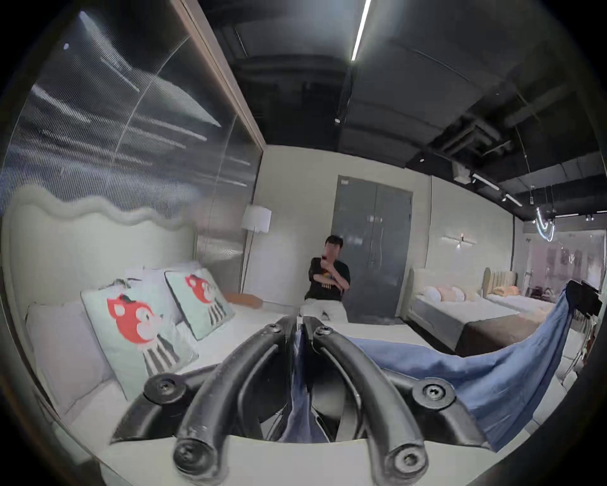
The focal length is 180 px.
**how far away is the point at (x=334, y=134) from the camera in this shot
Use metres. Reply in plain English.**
2.94 m, roughly.

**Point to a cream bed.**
(x=371, y=332)

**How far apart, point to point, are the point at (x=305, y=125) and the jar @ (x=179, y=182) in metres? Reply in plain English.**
I can't find the jar in this picture.

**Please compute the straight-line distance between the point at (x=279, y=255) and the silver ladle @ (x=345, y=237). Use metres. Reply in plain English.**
No silver ladle in view, so I can't say.

